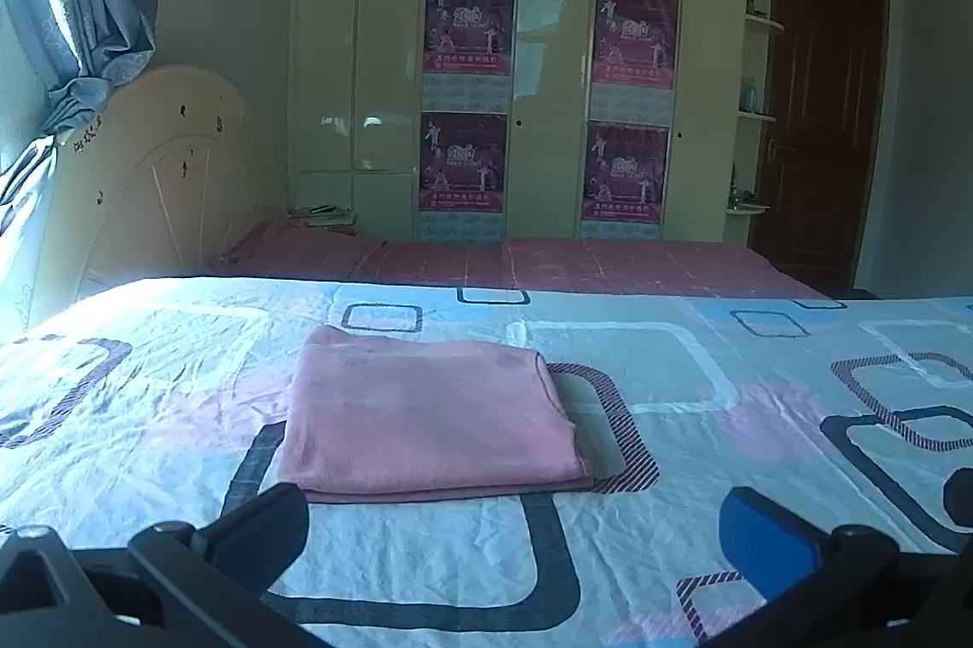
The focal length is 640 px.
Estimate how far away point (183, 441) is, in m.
0.49
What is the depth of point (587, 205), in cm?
282.8
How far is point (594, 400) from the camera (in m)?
0.63
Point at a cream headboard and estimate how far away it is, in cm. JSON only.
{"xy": [165, 183], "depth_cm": 137.4}
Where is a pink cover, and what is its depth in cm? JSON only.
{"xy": [293, 252], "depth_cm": 197.0}
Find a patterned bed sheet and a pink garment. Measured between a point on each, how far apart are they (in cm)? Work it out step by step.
Patterned bed sheet: at (141, 409), depth: about 52.1 cm
Pink garment: at (383, 417), depth: about 50.3 cm
Offset across the image: about 24.7 cm
Depth offset = 52.1 - 50.3 = 1.8 cm
Total distance = sqrt(offset across the image^2 + depth offset^2) = sqrt(24.7^2 + 1.8^2) = 24.8 cm
